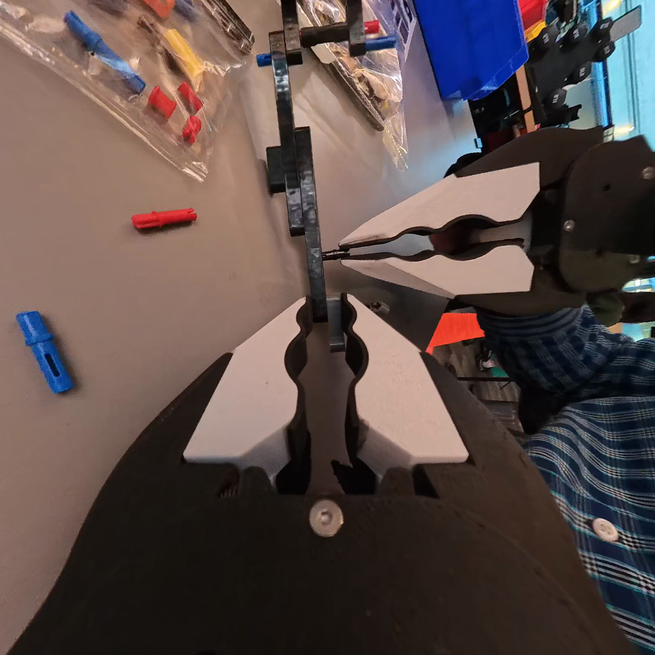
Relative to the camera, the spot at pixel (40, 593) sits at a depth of 7.4 centimetres.
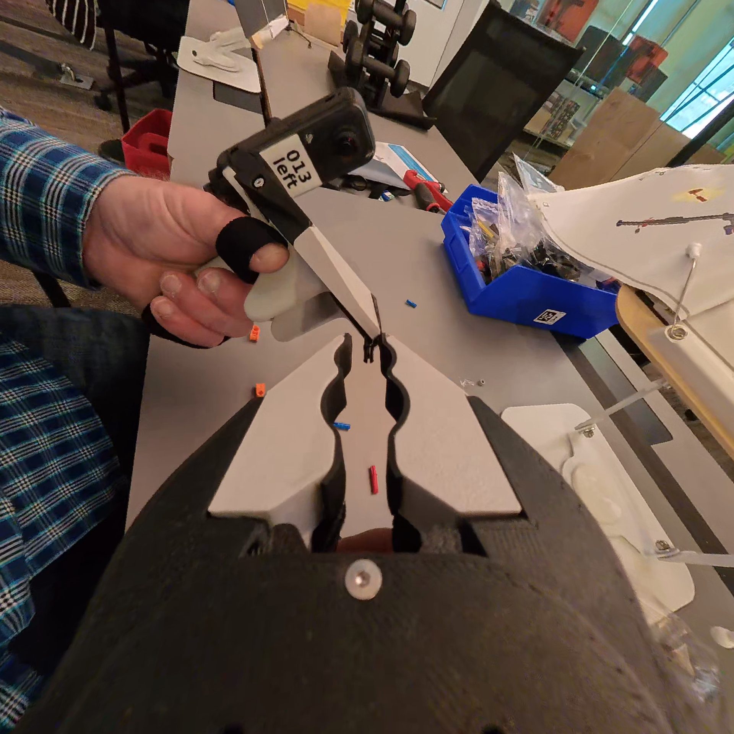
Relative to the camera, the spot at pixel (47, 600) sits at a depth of 20.4 centimetres.
